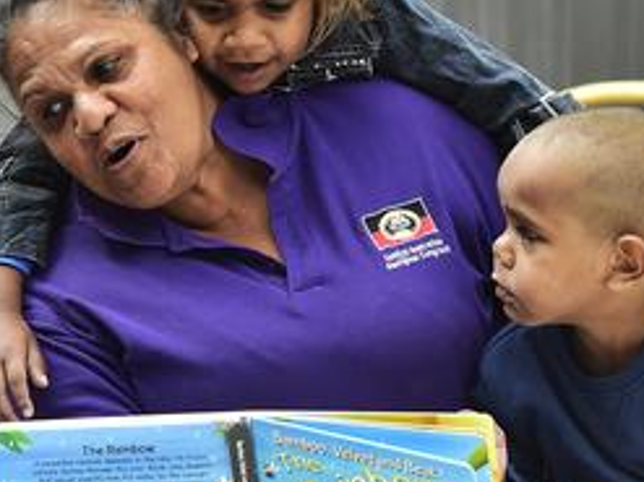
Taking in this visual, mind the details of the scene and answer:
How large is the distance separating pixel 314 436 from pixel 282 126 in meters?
0.53

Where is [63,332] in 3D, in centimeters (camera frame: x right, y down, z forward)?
(-28, 10, 261)

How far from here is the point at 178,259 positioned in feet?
8.72

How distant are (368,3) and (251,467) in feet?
2.27

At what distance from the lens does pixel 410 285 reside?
263 cm

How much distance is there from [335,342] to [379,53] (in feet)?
1.29

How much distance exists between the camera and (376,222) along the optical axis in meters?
2.67

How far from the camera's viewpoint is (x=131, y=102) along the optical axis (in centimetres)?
255

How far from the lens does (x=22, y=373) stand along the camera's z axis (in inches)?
99.4

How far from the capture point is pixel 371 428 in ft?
7.47

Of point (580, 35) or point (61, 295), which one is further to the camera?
point (580, 35)

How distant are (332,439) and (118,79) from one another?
0.50m

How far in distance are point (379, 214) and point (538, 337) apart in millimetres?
233

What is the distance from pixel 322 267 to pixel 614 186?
13.7 inches

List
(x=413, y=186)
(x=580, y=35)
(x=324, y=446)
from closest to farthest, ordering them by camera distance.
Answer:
(x=324, y=446) < (x=413, y=186) < (x=580, y=35)

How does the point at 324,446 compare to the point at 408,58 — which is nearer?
the point at 324,446

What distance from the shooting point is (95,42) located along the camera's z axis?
100 inches

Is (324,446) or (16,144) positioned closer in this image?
(324,446)

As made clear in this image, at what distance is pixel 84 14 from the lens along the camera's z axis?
8.48 ft

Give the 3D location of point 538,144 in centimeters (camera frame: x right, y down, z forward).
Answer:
(22, -10, 248)

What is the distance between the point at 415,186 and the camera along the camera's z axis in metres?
2.70

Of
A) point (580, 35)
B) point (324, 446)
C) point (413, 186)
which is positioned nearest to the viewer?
point (324, 446)

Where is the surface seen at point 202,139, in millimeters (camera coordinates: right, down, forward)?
(-130, -110, 2650)
